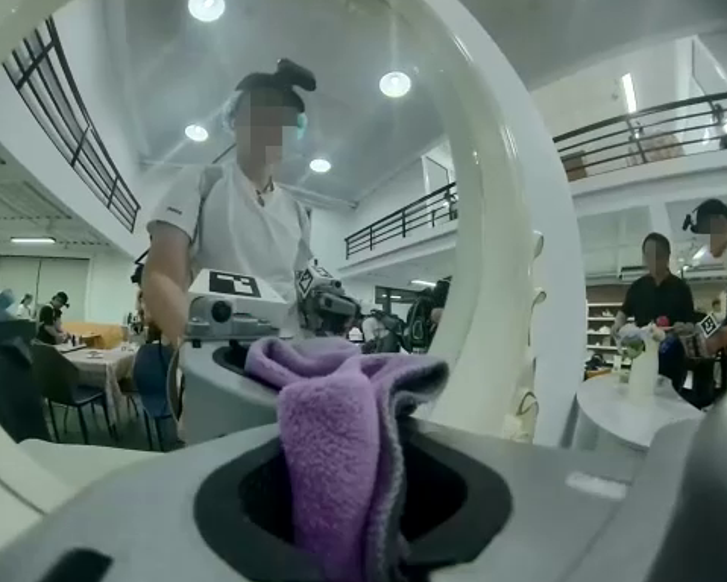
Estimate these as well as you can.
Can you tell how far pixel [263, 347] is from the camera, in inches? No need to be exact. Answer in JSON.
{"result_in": 5}
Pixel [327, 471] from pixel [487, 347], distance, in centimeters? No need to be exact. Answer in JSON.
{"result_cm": 16}
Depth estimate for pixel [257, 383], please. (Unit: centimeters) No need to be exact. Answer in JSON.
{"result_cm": 11}
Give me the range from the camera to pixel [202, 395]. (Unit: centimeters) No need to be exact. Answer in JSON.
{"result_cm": 10}
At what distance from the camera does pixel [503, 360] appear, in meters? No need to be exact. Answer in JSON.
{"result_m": 0.17}
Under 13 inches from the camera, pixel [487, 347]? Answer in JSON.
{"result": true}
